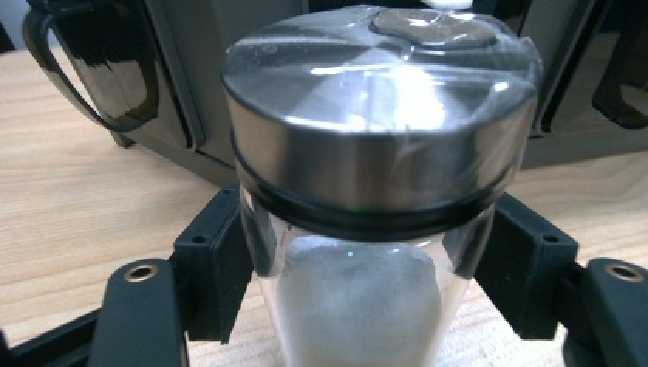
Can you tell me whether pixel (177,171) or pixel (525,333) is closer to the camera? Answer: pixel (525,333)
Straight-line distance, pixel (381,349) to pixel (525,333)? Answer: approximately 3.4 centimeters
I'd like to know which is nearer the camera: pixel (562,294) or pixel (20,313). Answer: pixel (562,294)
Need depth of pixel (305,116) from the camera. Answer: approximately 4.6 centimeters
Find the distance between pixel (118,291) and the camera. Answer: approximately 5.6 centimeters
